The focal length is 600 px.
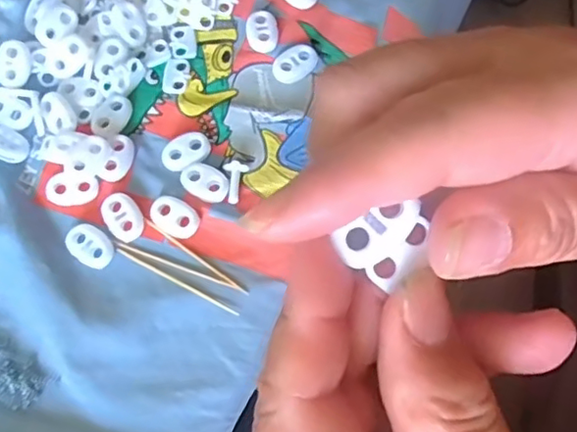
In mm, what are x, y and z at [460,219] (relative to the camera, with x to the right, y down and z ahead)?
(35, 1, 125)

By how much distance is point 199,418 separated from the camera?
241 millimetres

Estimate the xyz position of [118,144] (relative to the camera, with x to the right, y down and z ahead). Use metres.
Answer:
(-0.078, -0.033, 0.271)

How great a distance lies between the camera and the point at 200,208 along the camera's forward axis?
263 mm

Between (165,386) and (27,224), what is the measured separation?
9.1 cm

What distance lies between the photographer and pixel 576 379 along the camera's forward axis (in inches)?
7.00

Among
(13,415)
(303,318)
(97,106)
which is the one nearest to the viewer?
(303,318)

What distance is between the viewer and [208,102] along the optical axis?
28.1 centimetres

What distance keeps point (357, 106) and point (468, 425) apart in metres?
0.07

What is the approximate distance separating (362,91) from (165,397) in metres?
0.16

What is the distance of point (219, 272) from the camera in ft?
0.85

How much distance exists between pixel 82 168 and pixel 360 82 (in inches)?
6.67

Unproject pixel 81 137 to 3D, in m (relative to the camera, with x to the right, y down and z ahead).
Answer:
(-0.094, -0.036, 0.268)

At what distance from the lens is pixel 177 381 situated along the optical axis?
245mm

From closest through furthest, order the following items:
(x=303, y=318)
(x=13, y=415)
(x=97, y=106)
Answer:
(x=303, y=318) → (x=13, y=415) → (x=97, y=106)

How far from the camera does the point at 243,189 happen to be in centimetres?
27.0

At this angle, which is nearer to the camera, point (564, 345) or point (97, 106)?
point (564, 345)

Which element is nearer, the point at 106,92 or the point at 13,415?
the point at 13,415

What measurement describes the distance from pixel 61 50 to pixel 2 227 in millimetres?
90

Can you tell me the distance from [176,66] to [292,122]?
6.4 centimetres

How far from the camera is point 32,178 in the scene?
0.27m

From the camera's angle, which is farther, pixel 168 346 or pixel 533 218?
pixel 168 346

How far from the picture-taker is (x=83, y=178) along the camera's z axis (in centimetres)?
26.4
